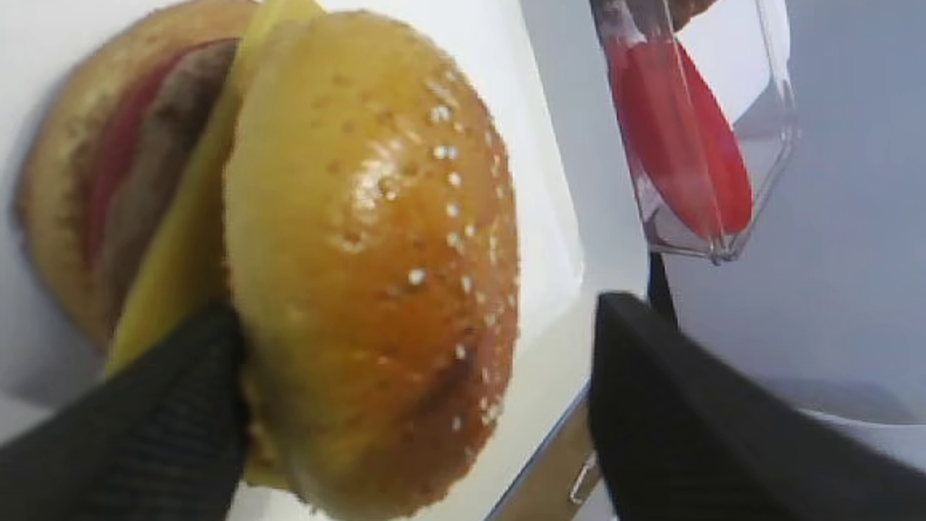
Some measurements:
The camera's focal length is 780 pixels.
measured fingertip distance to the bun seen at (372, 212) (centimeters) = 3.0
